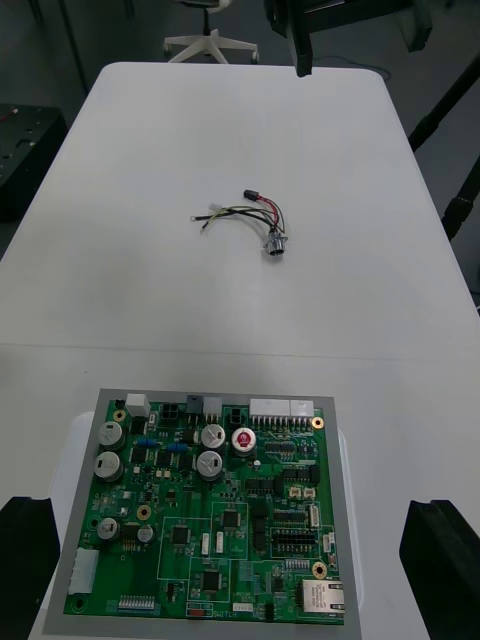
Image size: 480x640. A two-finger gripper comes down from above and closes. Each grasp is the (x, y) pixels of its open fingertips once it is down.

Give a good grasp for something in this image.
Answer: [[138, 429], [141, 391]]

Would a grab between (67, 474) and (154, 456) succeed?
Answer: Yes

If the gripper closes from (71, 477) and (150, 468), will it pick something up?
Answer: Yes

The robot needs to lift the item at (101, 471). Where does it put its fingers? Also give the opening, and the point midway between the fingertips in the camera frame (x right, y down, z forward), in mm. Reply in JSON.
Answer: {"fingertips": [[74, 468], [148, 468]], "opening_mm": 54, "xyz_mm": [-90, 108, 286]}

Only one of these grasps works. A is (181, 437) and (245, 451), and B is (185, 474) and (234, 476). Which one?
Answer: B

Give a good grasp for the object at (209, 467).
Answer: [[206, 498], [215, 416]]

